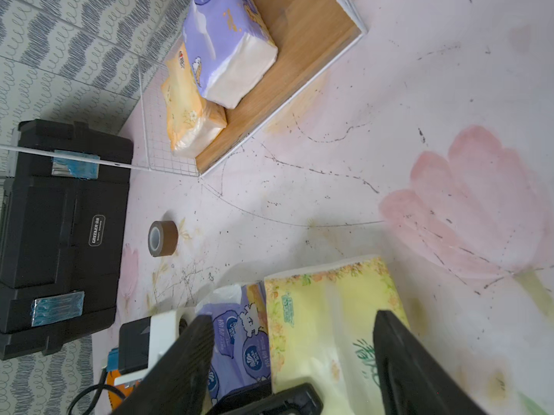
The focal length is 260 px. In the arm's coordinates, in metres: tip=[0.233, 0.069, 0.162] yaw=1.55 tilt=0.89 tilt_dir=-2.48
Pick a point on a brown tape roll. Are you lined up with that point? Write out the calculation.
Brown tape roll: at (162, 231)
Where the gripper would land if it went straight down: (389, 283)
Gap right in the image ≈ -0.375 m
Gap up in the image ≈ 0.030 m
Image right, in the arm's axes = (cos(yaw), sin(yaw)) = (cos(1.55), sin(1.55)) = (0.021, 1.000)
Image up, in the arm's axes = (-sin(yaw), cos(yaw)) = (-1.000, 0.021)
Move = gap right × image right + gap up × image up = -0.375 × (0.021, 1.000) + 0.030 × (-1.000, 0.021) = (-0.038, -0.374) m
New position = tip + move = (0.233, 0.069) + (-0.038, -0.374) = (0.195, -0.305) m
Length of the move = √((-0.038)² + (-0.374)²) = 0.376 m
Lined up (within 0.02 m)? 0.376 ≥ 0.02, so no
